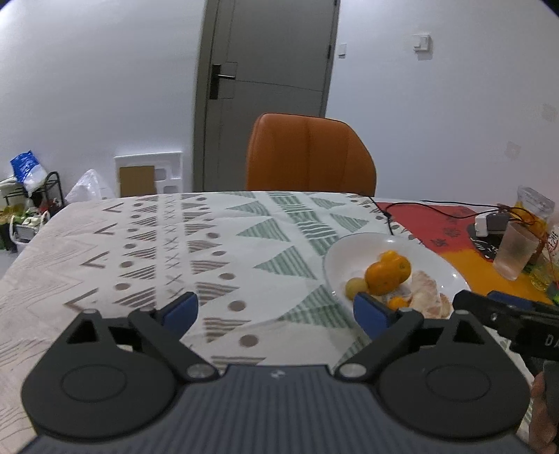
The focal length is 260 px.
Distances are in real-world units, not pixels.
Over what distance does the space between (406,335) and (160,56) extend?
5.789 feet

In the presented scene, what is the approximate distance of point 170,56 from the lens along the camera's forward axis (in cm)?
122.7

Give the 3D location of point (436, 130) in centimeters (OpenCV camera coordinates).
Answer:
(66.1, -42.9, 87.1)

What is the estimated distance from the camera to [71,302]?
0.218 metres

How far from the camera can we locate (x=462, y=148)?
30.03 inches

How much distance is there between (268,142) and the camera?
2.411 ft

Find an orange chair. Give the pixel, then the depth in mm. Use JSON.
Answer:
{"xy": [311, 154], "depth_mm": 851}

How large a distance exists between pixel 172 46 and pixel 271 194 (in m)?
1.394

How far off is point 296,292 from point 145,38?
171.8 cm

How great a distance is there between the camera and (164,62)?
48.68 inches

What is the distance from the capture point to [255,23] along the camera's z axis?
126.0cm

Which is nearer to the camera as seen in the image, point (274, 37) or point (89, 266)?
point (89, 266)

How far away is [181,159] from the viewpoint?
1.572 meters

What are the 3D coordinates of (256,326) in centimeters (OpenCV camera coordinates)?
(-2.1, 9.4, 25.0)

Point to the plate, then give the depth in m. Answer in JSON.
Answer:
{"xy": [384, 241], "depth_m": 0.365}

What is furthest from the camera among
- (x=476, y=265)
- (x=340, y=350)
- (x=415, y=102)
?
(x=415, y=102)

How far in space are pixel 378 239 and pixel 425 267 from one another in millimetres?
85

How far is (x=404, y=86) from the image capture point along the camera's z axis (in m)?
0.981

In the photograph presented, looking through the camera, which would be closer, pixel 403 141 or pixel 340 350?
pixel 340 350
